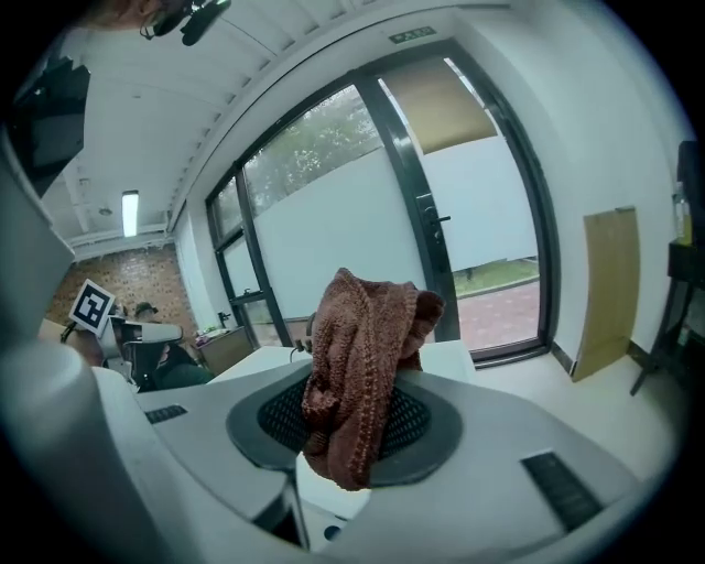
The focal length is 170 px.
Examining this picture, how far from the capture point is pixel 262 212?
57.67 inches

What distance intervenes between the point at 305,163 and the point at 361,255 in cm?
90.7

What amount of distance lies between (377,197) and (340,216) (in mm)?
299

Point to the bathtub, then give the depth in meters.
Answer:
[447,358], 0.621 meters

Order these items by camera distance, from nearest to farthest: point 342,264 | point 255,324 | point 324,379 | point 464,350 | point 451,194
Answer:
point 324,379 → point 464,350 → point 451,194 → point 342,264 → point 255,324

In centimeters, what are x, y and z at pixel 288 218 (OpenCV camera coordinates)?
(-55.0, -54.7, 136.8)

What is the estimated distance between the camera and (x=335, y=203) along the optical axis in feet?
3.88

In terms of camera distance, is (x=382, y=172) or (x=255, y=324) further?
(x=255, y=324)

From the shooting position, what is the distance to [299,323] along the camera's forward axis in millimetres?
1602

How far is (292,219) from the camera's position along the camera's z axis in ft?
4.44

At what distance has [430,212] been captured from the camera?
3.063ft

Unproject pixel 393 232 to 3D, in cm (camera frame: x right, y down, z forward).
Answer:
(29.3, -32.4, 108.6)

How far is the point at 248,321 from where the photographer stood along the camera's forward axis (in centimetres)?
201.8

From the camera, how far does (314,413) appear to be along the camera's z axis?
0.07 m

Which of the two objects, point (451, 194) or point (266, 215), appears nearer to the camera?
point (451, 194)

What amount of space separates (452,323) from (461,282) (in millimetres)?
291

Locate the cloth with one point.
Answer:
(362,362)

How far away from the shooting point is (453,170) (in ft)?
2.74

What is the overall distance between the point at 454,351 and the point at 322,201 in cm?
128.8
